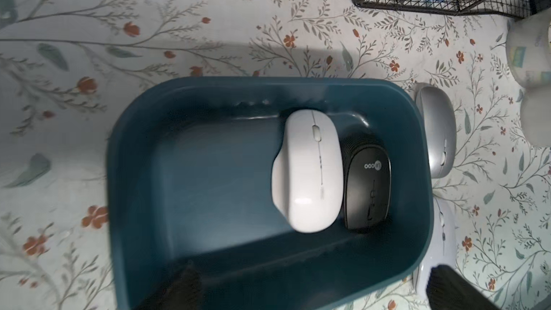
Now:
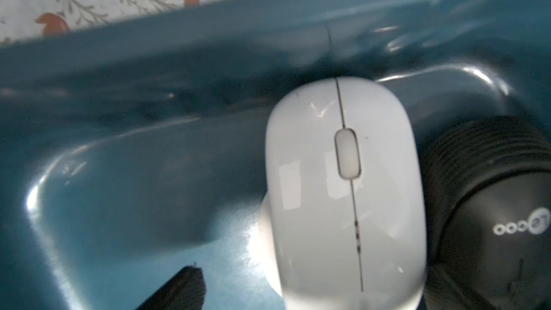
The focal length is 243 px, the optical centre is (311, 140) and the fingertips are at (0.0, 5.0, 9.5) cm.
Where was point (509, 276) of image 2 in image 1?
[371, 187]
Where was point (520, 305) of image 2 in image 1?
[377, 205]
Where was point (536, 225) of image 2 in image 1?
[377, 166]
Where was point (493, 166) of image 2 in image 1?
[363, 144]
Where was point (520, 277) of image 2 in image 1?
[374, 188]
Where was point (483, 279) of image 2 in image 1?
[362, 185]
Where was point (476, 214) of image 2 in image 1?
[358, 159]
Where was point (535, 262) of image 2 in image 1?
[379, 182]
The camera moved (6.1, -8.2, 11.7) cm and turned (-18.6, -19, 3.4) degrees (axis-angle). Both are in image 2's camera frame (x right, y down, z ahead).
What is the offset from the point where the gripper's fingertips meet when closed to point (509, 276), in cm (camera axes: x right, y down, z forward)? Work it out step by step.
In image 1: (371, 187)
Lens distortion: small
Corrected for the turn = (371, 187) rotated by (18.6, 19, -3.4) degrees = (468, 101)
Disparity in y = 101 - 276 = -175 px
Pixels from centre = 101 - 140 = -39 px
Depth = (focal length · move down - pixels from centre · move ahead) / disparity = (243 · (-8.2) - (-39) · 11.7) / (-175) = (-1992.6 - (-456.3)) / (-175) = -1536.3 / (-175) = 8.8 cm
Right of the camera ≈ 7.2 cm
Down from the camera ≈ 4.6 cm
From the fingertips = (right, down, depth) - fingertips = (7.2, 4.6, 8.8) - (0.0, 5.0, 9.5) = (7.2, -0.4, -0.7) cm
Would the fingertips close on that exact spot? no
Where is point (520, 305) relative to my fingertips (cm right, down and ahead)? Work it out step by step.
In image 1: (377, 205)
Lens distortion: small
Corrected for the turn = (377, 205) rotated by (18.6, 19, -3.4) degrees = (474, 121)
Disparity in y = 121 - 305 = -184 px
Pixels from centre = 121 - 140 = -19 px
Depth = (focal length · move down - pixels from centre · move ahead) / disparity = (243 · (-8.2) - (-19) · 11.7) / (-184) = (-1992.6 - (-222.3)) / (-184) = -1770.3 / (-184) = 9.6 cm
Right of the camera ≈ 8.3 cm
Down from the camera ≈ 6.1 cm
From the fingertips = (right, down, depth) - fingertips = (8.3, 6.1, 9.6) - (0.0, 5.0, 9.5) = (8.3, 1.1, 0.1) cm
Would the fingertips close on that exact spot? no
